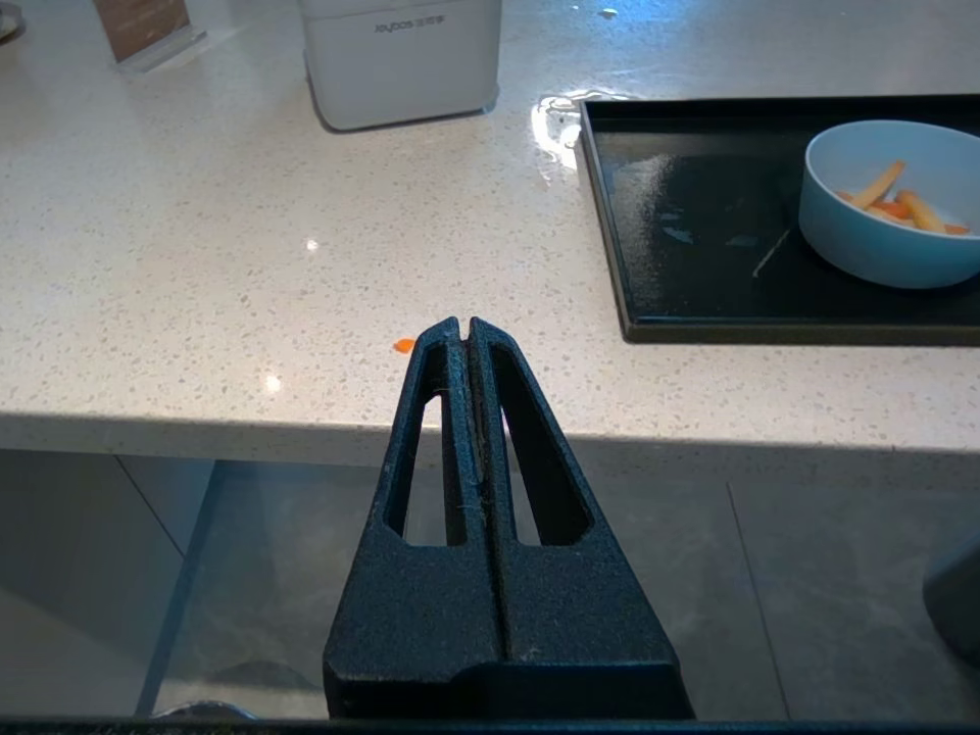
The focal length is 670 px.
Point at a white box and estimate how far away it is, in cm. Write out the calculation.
Pixel: (399, 52)
Opposite edges: (307, 64), (497, 64)
Size in pixels = 497 - 307 = 190 px
True size ~ 14.3 cm
Depth = focal length * true size / size in pixels = 670 * 14.3 / 190 = 50.4 cm
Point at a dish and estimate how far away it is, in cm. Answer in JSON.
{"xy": [966, 175], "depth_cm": 40.5}
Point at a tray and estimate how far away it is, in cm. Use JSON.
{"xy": [721, 277], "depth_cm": 39.6}
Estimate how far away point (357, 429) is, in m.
0.34
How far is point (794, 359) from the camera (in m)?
0.35
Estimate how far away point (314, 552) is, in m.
1.16
